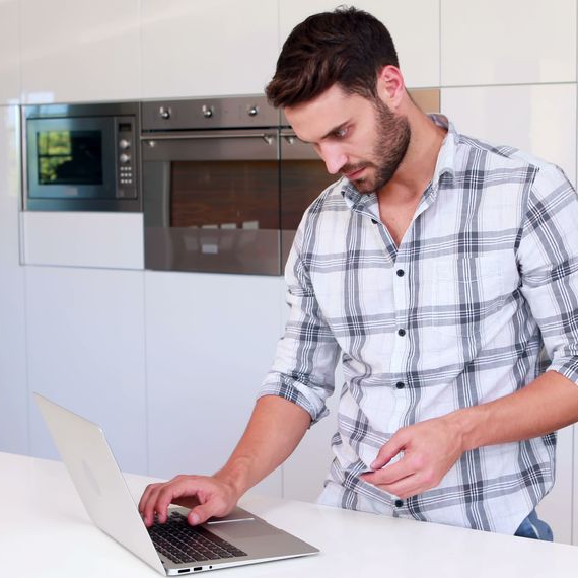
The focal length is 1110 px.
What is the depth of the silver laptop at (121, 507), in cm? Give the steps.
Edge pixels: (34, 397), (316, 554)
Physical span: about 43.5 cm
Apparent span = sqrt((316 - 34)^2 + (554 - 397)^2) = 323 px
Depth = focal length * physical span / apparent span = 1110 * 43.5 / 323 = 149.5 cm
